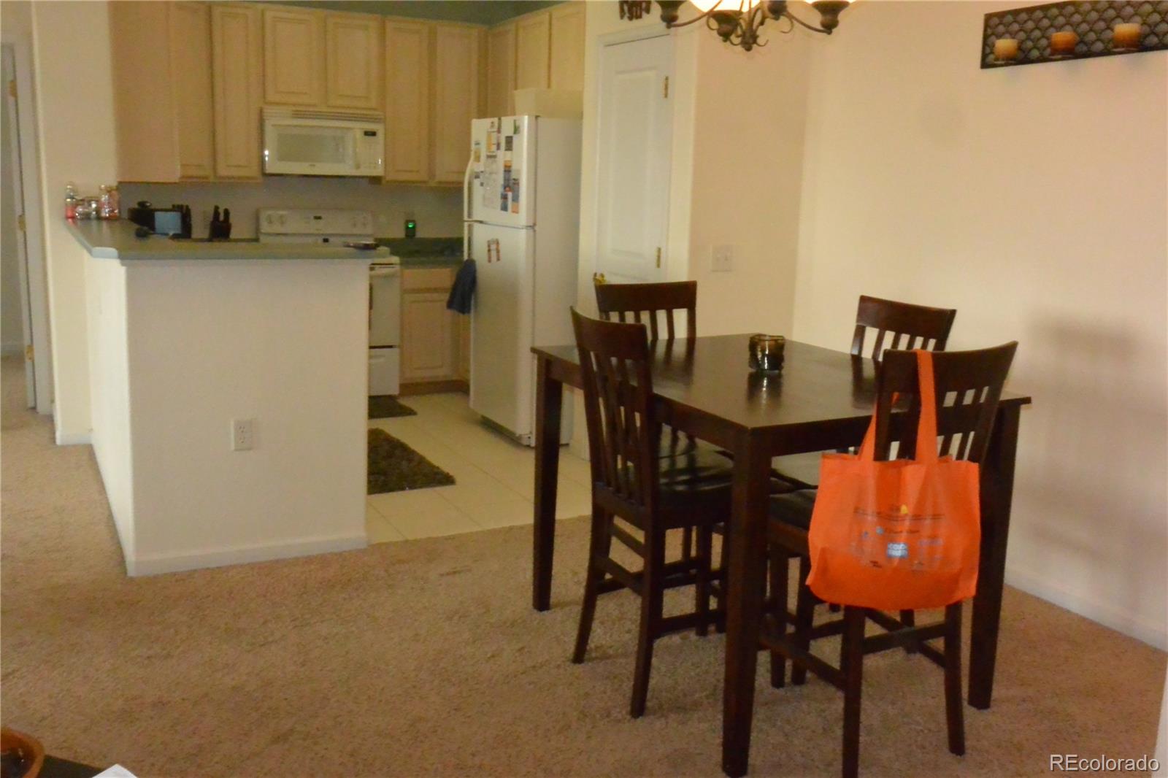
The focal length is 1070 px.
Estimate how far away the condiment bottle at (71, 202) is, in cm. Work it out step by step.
Opposite edges: (71, 183), (71, 221)
Actual size ≈ 18.5 cm
Size in the image = 221 − 183 = 38 px
Depth = focal length × actual size ÷ size in the image = 1070 × 18.5 ÷ 38 = 520.9 cm
